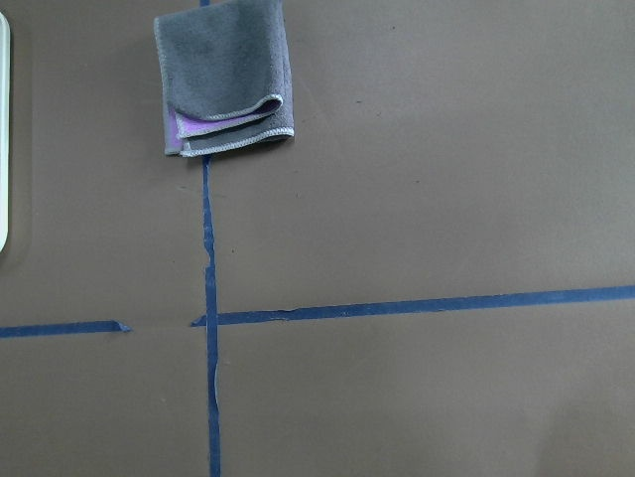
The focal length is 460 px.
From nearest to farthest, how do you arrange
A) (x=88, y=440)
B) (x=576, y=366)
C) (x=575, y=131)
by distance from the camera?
(x=576, y=366) < (x=575, y=131) < (x=88, y=440)

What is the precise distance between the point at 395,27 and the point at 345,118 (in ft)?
0.303

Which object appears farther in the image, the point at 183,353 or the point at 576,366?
the point at 183,353

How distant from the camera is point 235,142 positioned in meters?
0.398

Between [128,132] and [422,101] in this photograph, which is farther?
[128,132]

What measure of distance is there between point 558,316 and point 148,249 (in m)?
0.345

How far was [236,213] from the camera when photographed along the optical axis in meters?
0.403

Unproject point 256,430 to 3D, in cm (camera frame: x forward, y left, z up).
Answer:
(37.5, 5.1, -15.8)

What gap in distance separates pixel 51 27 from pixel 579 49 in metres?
0.493

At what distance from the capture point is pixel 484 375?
0.356 m

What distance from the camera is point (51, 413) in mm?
403

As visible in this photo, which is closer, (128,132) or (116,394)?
(116,394)

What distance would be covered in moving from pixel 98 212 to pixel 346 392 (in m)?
0.274

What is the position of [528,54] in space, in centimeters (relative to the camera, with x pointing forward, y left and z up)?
(38.3, -17.5, 15.3)

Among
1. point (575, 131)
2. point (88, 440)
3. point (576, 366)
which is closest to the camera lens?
point (576, 366)

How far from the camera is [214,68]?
407mm

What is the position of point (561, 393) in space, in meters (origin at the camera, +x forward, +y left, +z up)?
(0.347, -0.184, -0.118)

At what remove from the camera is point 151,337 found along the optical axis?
399 millimetres

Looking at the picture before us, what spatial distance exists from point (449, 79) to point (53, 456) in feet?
1.551

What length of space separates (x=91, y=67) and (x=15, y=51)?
3.52 inches

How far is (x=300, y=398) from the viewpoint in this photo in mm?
374

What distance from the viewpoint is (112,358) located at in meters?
0.401

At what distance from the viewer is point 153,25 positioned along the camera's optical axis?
44.0cm
